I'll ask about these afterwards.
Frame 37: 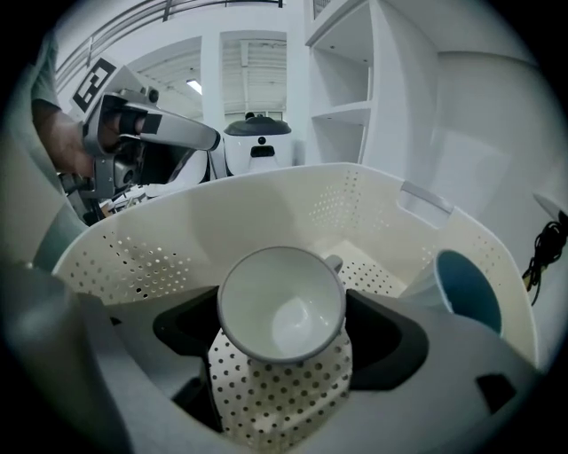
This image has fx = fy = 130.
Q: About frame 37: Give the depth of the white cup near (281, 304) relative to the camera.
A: ~9.5 cm
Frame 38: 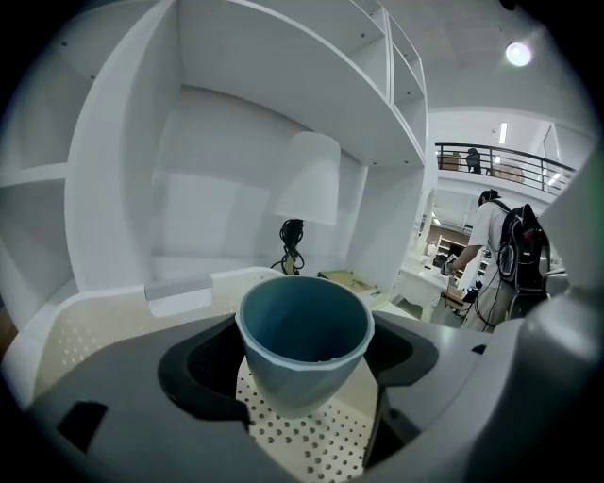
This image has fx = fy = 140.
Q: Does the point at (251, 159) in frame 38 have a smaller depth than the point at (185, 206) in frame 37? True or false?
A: false
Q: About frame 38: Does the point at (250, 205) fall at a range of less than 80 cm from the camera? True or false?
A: true
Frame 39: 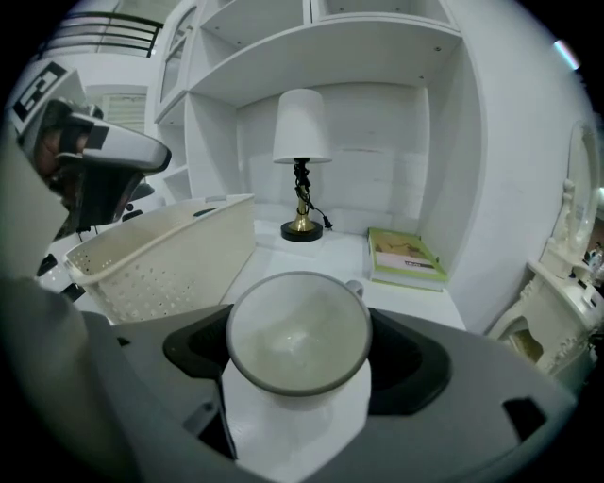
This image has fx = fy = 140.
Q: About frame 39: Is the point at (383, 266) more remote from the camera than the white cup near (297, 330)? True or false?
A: true
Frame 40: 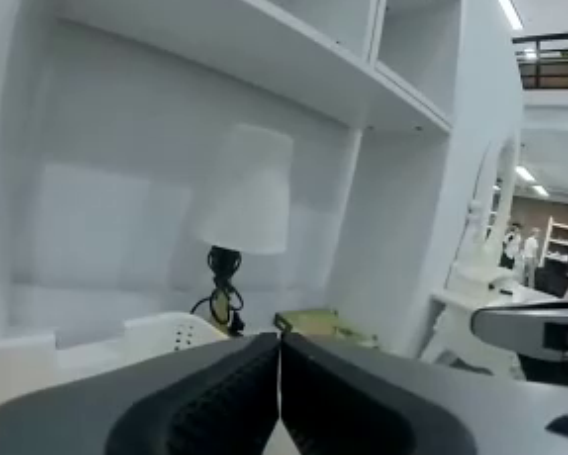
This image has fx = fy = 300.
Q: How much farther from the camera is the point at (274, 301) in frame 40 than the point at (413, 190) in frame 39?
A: 33.0 cm
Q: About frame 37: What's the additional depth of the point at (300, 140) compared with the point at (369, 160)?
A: ~90.4 cm
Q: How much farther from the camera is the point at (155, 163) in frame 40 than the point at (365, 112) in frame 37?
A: 29.1 cm
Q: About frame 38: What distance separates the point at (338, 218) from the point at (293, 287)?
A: ~50.2 cm
